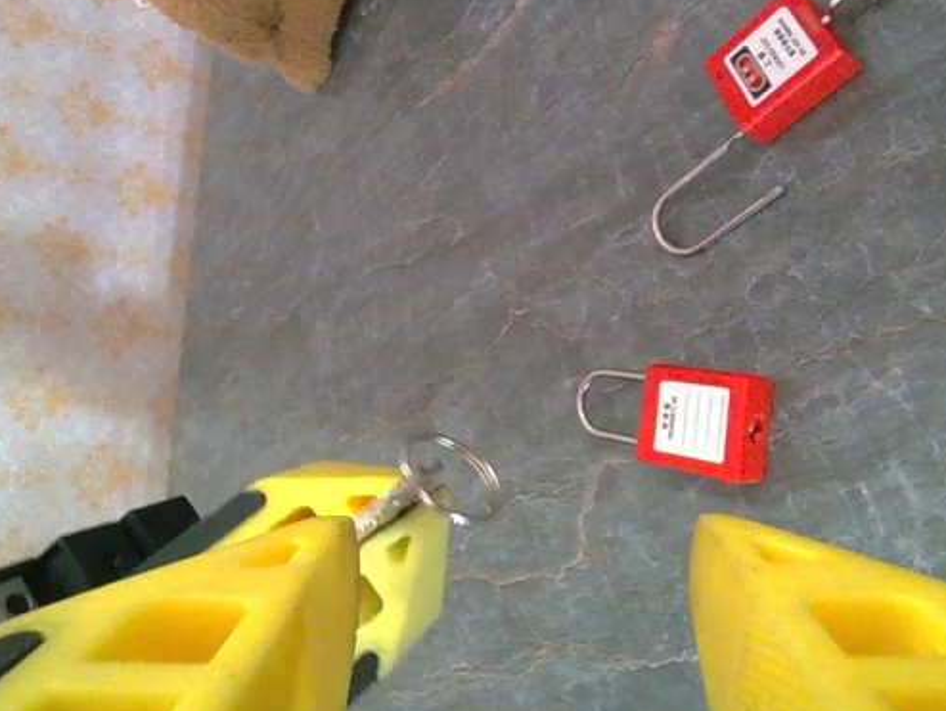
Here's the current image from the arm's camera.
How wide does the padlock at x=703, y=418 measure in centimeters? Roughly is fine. 4 cm or so.
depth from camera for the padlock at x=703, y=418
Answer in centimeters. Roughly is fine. The padlock at x=703, y=418 sits about 28 cm away.
